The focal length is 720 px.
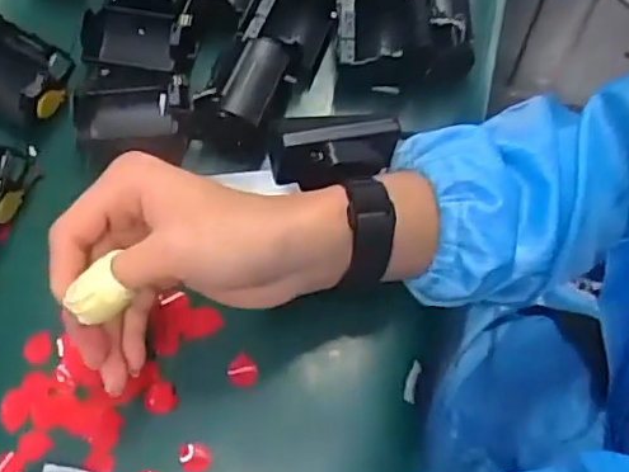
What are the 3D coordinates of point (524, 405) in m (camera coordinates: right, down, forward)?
(0.155, 0.126, 0.550)

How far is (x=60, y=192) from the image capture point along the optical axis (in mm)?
455

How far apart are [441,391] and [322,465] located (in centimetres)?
23.4

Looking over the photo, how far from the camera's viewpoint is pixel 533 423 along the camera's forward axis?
1.753ft

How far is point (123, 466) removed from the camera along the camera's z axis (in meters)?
0.39

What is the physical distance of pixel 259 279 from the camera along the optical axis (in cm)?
34.6

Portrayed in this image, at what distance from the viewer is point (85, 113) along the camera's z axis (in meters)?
0.47

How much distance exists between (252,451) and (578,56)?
1.09 meters

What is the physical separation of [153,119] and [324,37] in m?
0.13

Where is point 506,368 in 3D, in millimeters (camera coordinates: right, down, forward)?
(152, 105, 586)

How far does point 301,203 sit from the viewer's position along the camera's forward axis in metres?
0.36

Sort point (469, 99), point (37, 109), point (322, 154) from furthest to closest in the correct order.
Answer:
point (469, 99), point (37, 109), point (322, 154)

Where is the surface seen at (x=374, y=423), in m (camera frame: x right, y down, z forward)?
(0.032, 0.103, 0.402)

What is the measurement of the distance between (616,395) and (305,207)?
0.19 metres

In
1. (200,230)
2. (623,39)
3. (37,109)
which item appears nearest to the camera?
(200,230)

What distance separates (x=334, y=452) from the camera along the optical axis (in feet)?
1.30

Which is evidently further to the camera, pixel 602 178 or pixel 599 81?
pixel 599 81

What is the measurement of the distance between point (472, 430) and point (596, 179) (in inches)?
9.48

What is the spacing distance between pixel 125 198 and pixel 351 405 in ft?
0.56

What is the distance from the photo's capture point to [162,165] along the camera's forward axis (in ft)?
1.13

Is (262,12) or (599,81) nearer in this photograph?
(262,12)

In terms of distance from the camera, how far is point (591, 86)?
131.0 centimetres

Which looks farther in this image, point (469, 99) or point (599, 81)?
point (599, 81)
